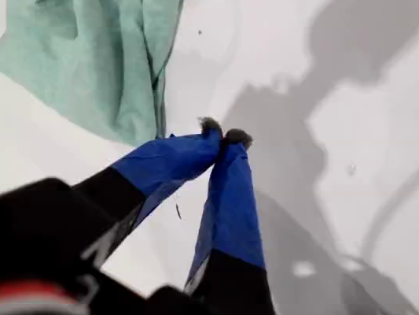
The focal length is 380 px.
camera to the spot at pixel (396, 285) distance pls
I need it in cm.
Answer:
23.6
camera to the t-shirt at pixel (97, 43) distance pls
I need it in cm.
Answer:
31.5
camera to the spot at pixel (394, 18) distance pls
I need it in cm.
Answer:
22.6
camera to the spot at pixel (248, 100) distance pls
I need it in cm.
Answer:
27.6
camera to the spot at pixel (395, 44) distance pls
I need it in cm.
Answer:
22.7
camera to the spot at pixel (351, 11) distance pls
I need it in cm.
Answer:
23.7
